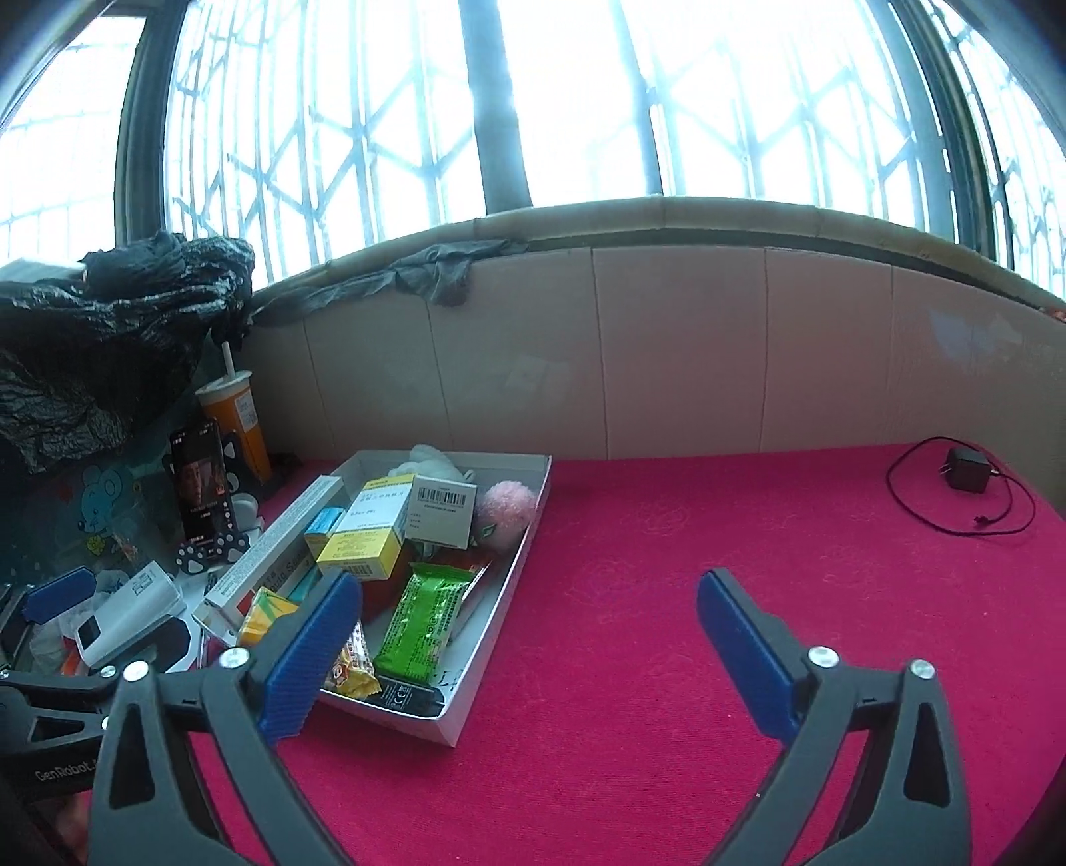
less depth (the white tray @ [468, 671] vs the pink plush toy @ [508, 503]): white tray
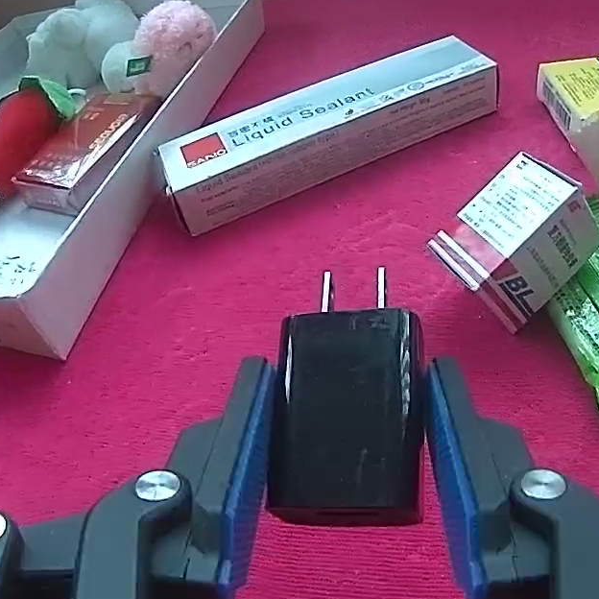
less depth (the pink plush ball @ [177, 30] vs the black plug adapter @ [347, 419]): black plug adapter
